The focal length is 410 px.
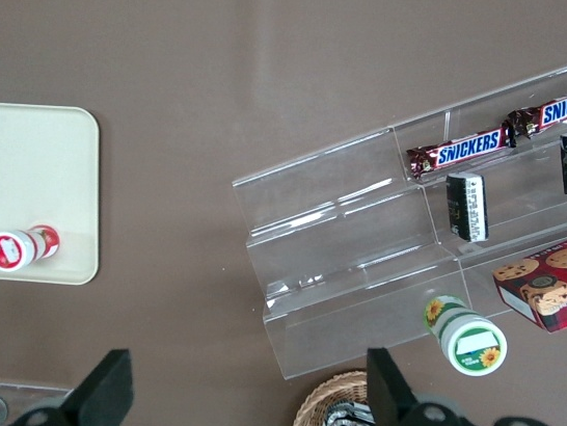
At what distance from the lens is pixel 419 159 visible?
516 mm

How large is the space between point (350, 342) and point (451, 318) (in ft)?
0.599

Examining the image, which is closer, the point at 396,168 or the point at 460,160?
the point at 460,160

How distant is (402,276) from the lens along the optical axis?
51.6 cm

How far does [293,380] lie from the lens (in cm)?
63.3

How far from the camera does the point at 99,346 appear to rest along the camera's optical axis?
63.5 cm

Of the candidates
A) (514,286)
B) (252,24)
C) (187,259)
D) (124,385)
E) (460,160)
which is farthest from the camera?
(187,259)

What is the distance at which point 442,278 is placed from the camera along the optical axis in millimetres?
479

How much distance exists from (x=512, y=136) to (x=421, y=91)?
0.131 meters

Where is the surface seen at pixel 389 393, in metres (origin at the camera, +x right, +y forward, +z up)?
(0.029, 0.112, -0.049)

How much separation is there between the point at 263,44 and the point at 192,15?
0.102 metres

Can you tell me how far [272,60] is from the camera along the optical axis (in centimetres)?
56.2

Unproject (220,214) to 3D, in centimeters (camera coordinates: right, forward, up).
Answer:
(-9.1, 59.6, -0.2)

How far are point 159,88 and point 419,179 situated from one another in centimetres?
37.4

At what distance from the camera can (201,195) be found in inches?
23.35

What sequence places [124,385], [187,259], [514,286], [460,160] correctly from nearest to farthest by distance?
[124,385]
[514,286]
[460,160]
[187,259]

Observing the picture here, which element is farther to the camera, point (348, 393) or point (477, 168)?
point (348, 393)

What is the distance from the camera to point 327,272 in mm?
602

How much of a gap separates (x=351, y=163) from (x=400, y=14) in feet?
0.675

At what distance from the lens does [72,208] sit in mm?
603

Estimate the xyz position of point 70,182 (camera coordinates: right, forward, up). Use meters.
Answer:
(-0.309, 0.597, 0.045)

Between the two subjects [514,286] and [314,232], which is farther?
[314,232]

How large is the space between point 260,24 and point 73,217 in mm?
384
